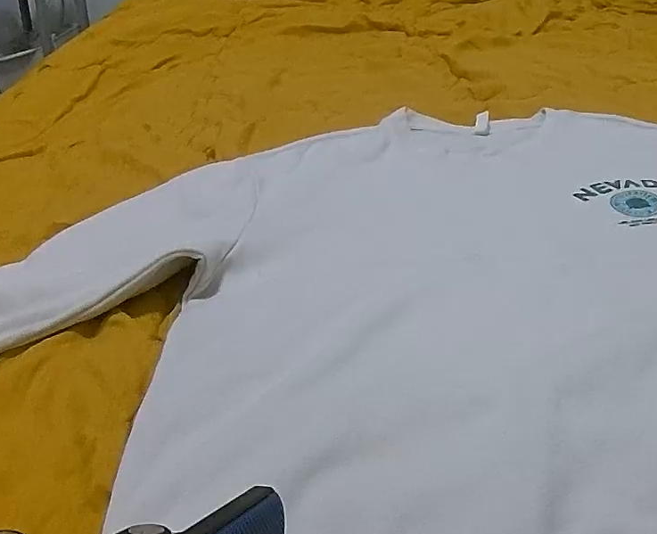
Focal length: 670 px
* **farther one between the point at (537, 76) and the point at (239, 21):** The point at (239, 21).
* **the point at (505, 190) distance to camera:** 55.2 cm.
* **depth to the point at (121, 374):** 38.3 cm.
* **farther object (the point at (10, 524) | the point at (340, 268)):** The point at (340, 268).
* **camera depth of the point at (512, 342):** 33.7 cm.
